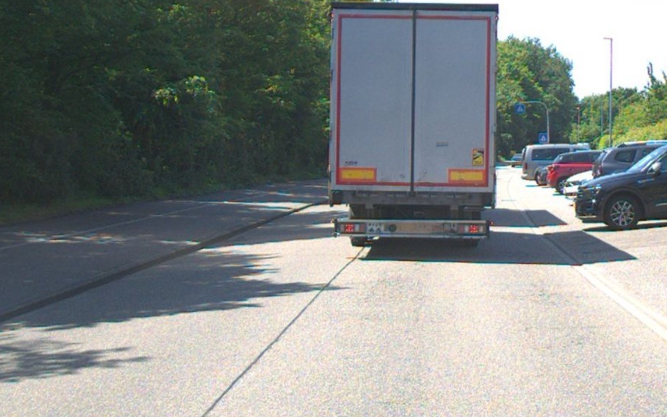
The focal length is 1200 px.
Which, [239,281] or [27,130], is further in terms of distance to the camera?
[27,130]

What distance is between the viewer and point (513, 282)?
14.9m

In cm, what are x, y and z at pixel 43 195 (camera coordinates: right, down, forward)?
(-702, -32, 3020)

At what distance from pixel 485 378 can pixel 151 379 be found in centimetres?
235

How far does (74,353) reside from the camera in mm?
10205

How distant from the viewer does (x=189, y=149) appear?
44870mm

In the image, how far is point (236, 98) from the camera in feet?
169

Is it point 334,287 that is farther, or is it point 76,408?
point 334,287

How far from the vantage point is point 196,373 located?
888cm

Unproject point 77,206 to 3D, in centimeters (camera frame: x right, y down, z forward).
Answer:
(-618, -7, 3003)

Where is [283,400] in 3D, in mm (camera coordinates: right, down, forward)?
(-305, 1154, 7751)

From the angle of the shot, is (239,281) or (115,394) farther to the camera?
(239,281)

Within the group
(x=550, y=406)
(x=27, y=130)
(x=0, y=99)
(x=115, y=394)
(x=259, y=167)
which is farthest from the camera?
(x=259, y=167)

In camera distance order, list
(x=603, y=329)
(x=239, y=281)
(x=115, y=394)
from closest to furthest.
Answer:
(x=115, y=394), (x=603, y=329), (x=239, y=281)

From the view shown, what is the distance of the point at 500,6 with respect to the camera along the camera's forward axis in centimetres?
1785

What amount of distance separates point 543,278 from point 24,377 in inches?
315

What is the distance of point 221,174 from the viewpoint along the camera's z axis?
48.3 meters

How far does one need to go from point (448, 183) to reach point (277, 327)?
726cm

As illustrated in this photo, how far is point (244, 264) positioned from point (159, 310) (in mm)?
5470

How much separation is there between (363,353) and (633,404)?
260cm

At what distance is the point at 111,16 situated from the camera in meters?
29.1

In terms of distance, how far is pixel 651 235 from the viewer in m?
21.3

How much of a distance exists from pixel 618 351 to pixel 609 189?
1477 centimetres
